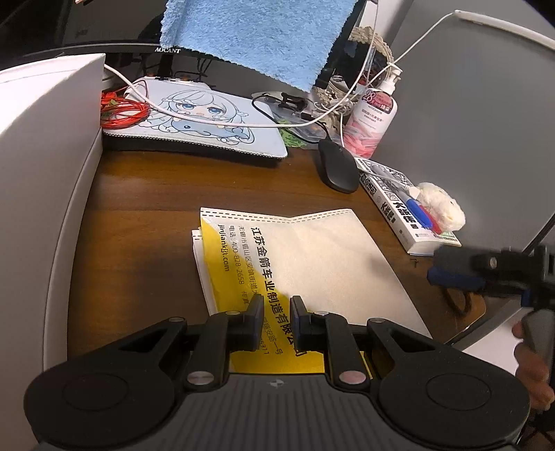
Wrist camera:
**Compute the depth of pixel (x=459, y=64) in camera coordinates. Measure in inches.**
Close to 11.5 in.

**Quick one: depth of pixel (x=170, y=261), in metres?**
0.175 m or so.

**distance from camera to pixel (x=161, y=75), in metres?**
Roughly 0.389 m.

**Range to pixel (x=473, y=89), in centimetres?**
28.6 cm, roughly.

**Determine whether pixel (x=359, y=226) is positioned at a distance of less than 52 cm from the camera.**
Yep

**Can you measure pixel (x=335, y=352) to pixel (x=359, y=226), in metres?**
Estimated: 0.236 m.

